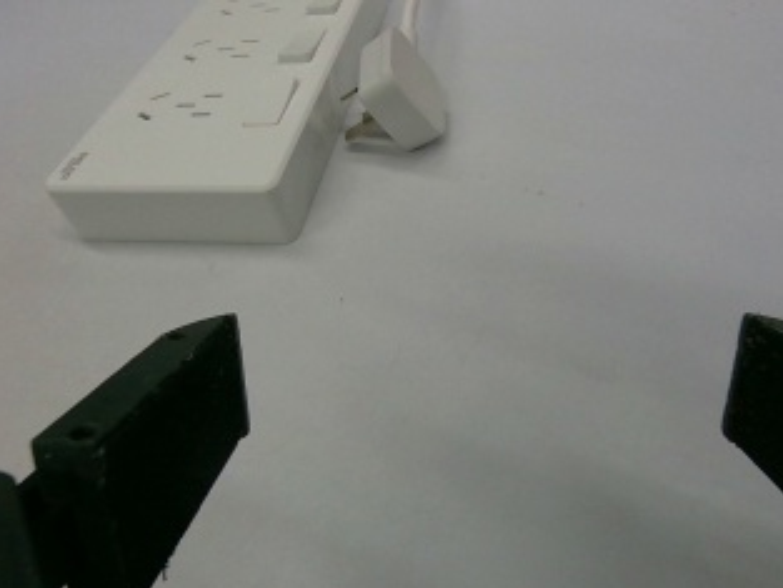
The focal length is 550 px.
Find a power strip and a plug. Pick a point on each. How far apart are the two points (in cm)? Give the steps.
Power strip: at (193, 168), depth ≈ 18.3 cm
Plug: at (401, 91), depth ≈ 19.3 cm
Gap in the image plane ≈ 7.6 cm
Depth gap = 19.3 - 18.3 = 1.0 cm
Straight-line distance = sqrt(gap in the image plane^2 + depth gap^2) = sqrt(7.6^2 + 1.0^2) = 7.7 cm
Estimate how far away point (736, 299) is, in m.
0.16
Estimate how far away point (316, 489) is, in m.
0.13
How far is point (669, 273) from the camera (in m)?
0.17
